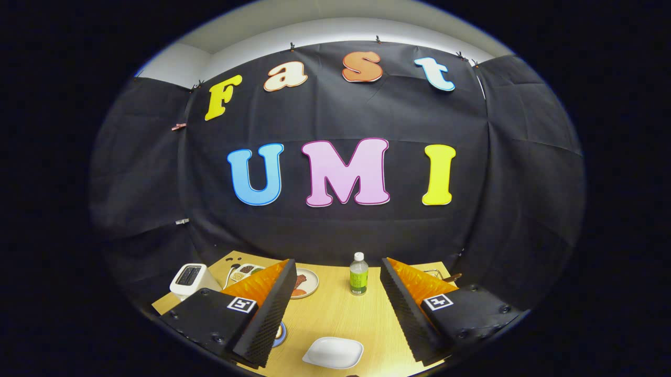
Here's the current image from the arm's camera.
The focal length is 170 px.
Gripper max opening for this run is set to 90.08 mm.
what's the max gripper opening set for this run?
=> 90.08 mm
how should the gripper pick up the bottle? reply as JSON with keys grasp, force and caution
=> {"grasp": "close the jaws on both sides of the body, below the cap", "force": "light to moderate", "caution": "keep it upright and don't squash the sides"}
Need depth of the white cap at pixel <359, 256> from the camera. Give it in centimeters. Leave out the unit.
=> 49.1
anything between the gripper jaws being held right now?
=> No, the jaws are open and empty
Which is at less depth: the spot at pixel <291, 86> or the wooden table at pixel <335, 314>?
=> wooden table at pixel <335, 314>
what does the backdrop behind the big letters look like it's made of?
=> It looks like black fabric hung up as a curtain.
Depth estimate for the spot at pixel <406, 108>, please. Give it in centimeters. Leave out the unit.
=> 63.9
